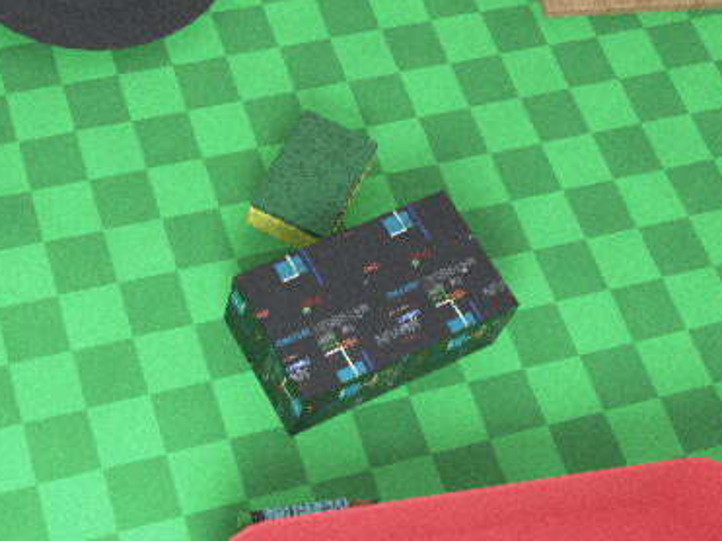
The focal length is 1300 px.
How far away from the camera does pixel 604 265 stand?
922 millimetres

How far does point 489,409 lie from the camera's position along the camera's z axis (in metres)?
0.853

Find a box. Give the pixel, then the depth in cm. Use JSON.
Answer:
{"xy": [366, 310], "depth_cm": 79.9}

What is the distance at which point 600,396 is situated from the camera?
2.867 feet

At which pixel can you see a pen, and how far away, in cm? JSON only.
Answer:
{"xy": [296, 508], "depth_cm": 78.6}

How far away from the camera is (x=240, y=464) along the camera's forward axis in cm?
80.1

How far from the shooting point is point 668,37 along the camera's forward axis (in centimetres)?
103.1

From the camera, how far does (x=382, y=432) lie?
83.0 centimetres
